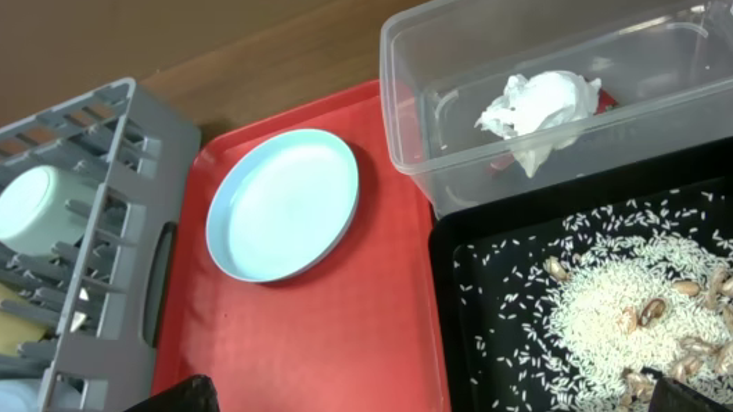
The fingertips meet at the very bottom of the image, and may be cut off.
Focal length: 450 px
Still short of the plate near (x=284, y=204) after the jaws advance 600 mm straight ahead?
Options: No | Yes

No

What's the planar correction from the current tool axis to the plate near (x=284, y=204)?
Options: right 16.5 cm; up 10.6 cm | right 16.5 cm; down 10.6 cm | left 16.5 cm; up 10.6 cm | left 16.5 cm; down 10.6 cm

left 16.5 cm; down 10.6 cm

